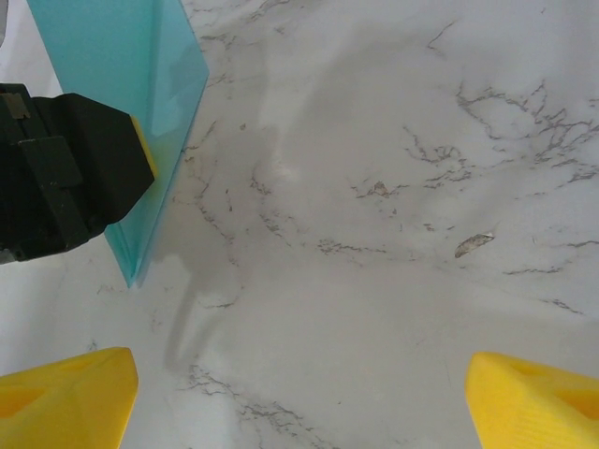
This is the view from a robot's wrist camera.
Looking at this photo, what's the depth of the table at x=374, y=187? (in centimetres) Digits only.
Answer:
15.8
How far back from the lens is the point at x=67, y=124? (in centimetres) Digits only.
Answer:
15.9
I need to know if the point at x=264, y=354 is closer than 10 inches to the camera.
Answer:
yes
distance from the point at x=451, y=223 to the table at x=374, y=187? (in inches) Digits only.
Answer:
1.4
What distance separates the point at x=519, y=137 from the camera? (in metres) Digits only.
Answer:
0.135
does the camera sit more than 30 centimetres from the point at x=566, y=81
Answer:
no
